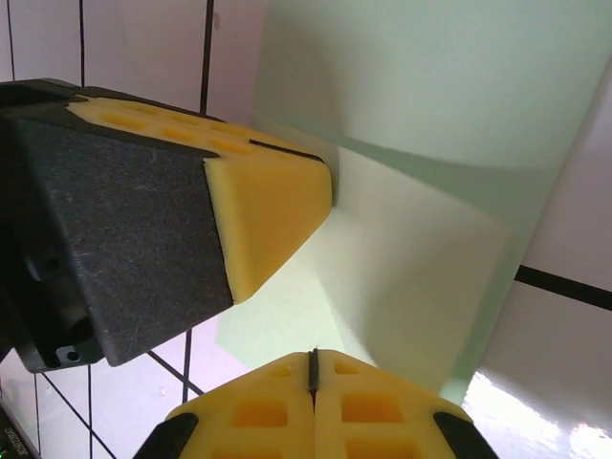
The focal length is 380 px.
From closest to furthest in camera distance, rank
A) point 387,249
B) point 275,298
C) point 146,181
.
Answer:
point 146,181
point 387,249
point 275,298

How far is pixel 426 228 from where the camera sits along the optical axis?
100 millimetres

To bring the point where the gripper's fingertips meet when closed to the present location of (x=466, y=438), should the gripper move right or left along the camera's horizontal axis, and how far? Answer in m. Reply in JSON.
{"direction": "right", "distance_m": 0.022}

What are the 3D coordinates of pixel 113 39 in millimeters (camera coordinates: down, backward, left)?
(-91, -176, 90)

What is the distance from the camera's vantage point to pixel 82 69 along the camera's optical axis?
0.197 metres

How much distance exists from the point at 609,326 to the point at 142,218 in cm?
10.0

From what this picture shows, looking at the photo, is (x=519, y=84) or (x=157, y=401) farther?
(x=157, y=401)

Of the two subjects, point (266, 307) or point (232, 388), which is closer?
point (232, 388)

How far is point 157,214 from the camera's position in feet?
0.242

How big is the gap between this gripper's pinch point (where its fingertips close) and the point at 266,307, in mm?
51

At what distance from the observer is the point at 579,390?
0.278 ft

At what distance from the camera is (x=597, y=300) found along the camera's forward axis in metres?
0.081

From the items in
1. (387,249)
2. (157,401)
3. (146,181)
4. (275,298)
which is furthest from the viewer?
(157,401)

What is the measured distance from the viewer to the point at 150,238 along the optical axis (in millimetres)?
75

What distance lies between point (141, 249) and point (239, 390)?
34mm

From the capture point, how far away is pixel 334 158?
114 mm

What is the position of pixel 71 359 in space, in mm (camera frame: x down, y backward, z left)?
(32, -96, 60)

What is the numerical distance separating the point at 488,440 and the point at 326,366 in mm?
54

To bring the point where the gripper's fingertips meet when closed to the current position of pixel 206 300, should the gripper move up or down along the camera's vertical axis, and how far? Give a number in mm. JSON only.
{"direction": "up", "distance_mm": 19}

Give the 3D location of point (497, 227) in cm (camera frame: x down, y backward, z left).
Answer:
(-0.2, -9.0, -4.6)

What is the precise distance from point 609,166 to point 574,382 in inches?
1.90

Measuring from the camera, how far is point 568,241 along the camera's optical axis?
8.2 centimetres

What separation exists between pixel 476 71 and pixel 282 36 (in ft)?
0.202

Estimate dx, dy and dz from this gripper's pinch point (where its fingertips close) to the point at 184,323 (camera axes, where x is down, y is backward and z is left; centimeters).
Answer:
(-1.4, 0.7, 3.0)

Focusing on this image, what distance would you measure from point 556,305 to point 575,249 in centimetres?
1.4

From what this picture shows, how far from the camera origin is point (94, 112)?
3.20 inches

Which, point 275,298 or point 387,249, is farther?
point 275,298
